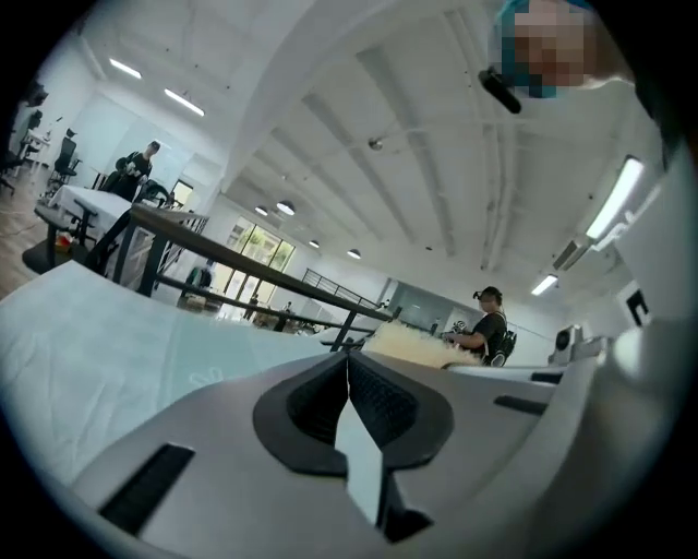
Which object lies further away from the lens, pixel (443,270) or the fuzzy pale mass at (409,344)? Pixel (443,270)
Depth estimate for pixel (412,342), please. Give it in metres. 0.118 metres
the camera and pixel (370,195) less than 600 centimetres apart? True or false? True
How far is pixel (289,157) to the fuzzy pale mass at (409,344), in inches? 200.9 inches
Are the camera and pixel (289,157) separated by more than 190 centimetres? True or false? True
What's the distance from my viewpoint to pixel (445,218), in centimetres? 358.7 centimetres
